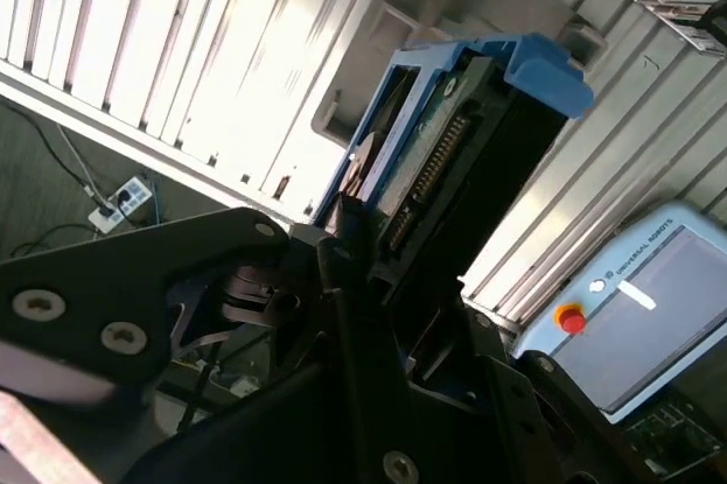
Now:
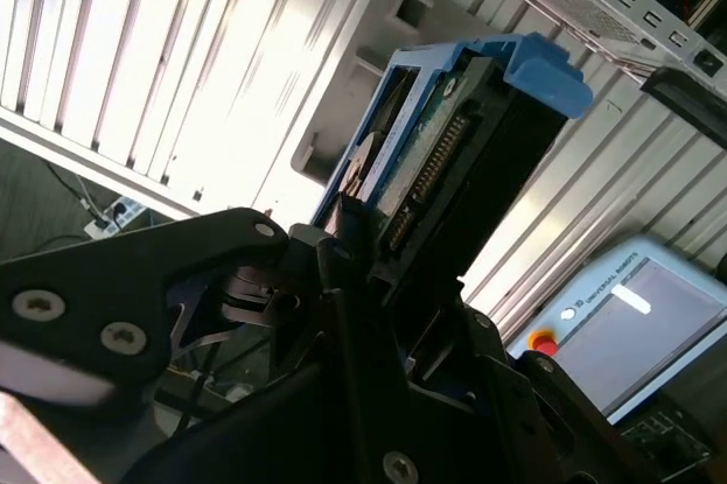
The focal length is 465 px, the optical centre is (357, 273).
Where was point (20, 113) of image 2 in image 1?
[28, 71]
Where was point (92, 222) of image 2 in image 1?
[96, 210]
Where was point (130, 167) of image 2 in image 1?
[142, 129]
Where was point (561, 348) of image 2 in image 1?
[590, 322]
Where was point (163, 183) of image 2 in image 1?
[177, 147]
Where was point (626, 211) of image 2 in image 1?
[658, 178]
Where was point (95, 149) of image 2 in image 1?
[106, 110]
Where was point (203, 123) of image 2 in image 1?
[220, 81]
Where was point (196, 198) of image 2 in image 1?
[211, 164]
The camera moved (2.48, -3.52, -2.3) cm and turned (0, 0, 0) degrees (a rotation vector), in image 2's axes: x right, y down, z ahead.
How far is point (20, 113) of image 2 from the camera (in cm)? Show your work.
Match in image 1: (28, 71)
Lens distortion: small
With the camera's turn undone = (28, 71) rotated by (0, 0, 0) degrees = (28, 71)
Parallax in y = 71 - 113 = -42 px
Pixels from centre = 71 - 273 = -202 px
Depth = (focal length × move down - pixels from centre × move ahead) / parallax = (465 × (-3.52) - (-202) × (-2.3)) / (-42) = (-1636.8 - 464.6) / (-42) = -2101.4 / (-42) = 50.0 cm
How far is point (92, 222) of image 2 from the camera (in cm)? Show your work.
Match in image 1: (96, 210)
Lens distortion: small
With the camera's turn undone = (96, 210) rotated by (0, 0, 0) degrees = (96, 210)
Parallax in y = 210 - 222 = -12 px
Pixels from centre = 210 - 273 = -63 px
Depth = (focal length × move down - pixels from centre × move ahead) / parallax = (465 × (-3.52) - (-63) × (-2.3)) / (-12) = (-1636.8 - 144.9) / (-12) = -1781.7 / (-12) = 148.5 cm
